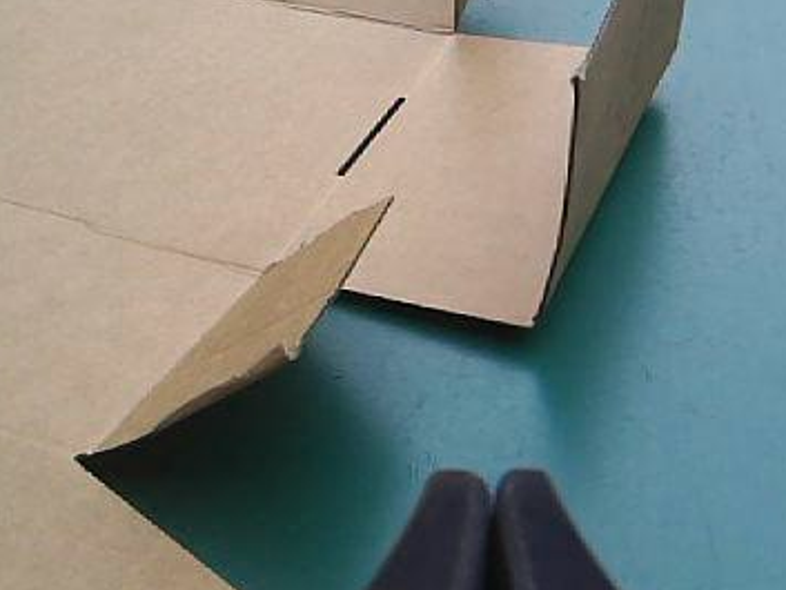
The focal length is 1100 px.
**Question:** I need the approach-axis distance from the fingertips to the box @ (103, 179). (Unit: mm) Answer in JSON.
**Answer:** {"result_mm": 319}

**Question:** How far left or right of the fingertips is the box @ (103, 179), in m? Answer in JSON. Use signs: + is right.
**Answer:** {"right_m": -0.150}

